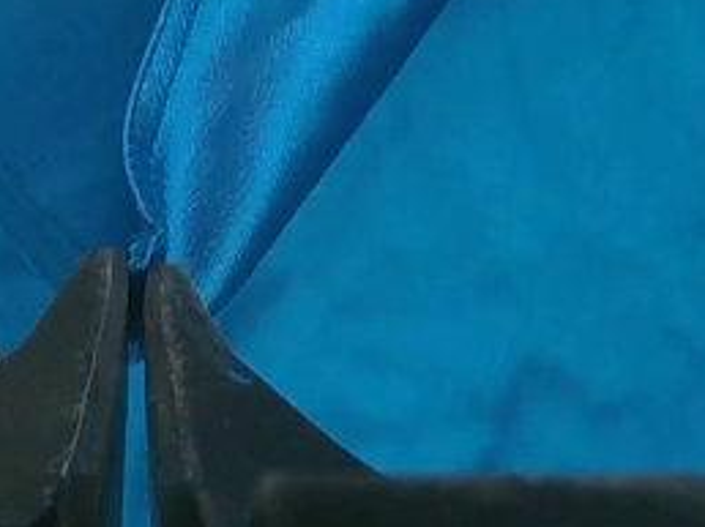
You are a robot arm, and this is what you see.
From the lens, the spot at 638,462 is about 30.1 centimeters away.
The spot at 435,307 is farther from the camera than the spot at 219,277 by 10.3 centimeters.
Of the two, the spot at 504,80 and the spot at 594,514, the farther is the spot at 504,80.
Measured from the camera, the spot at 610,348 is 30.1 centimeters away.
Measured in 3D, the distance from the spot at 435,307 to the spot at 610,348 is 4.6 centimeters.
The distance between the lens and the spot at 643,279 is 30.3 centimeters.
